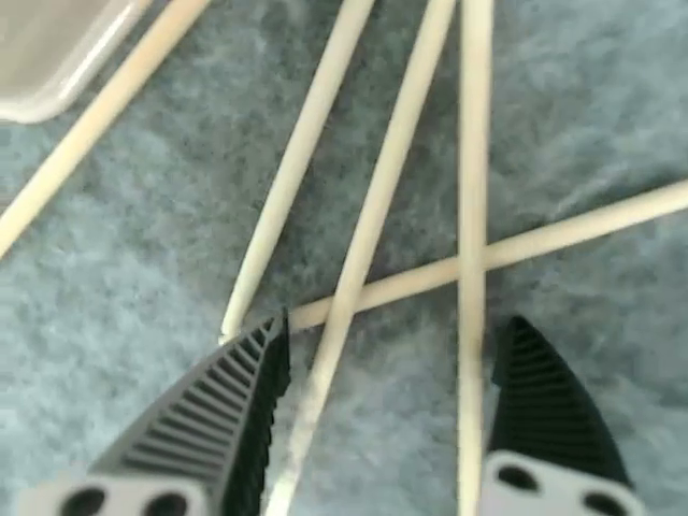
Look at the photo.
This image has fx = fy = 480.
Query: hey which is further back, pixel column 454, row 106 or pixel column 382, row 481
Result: Pixel column 382, row 481 sits farther back.
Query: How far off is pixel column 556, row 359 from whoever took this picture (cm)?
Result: 10.3 centimetres.
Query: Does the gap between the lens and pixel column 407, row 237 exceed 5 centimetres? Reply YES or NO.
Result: YES
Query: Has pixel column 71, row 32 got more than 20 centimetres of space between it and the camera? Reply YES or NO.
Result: NO
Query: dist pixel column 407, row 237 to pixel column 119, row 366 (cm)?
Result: About 8.5 centimetres apart.
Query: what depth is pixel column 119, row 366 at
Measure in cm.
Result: That's 13.3 centimetres.
